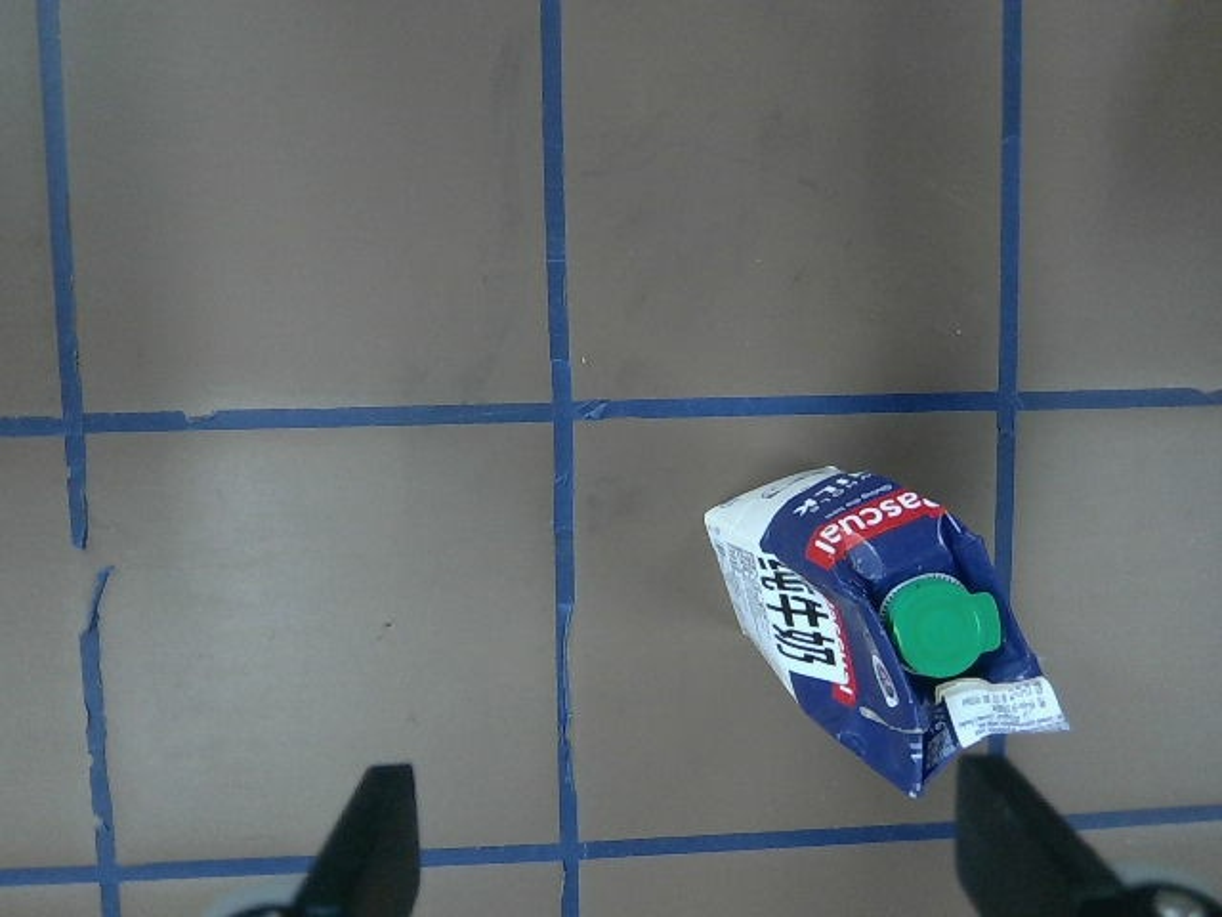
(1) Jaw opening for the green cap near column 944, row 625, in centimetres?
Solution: 3.5 centimetres wide.
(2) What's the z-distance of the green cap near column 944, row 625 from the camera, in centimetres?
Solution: Approximately 28.6 centimetres.
